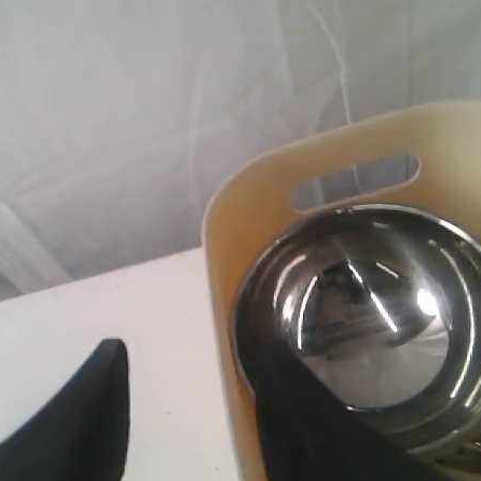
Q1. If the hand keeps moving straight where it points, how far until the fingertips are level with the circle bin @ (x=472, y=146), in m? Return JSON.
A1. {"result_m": 0.185}

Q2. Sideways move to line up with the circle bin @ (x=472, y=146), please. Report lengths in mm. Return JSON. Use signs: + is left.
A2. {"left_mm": -153}

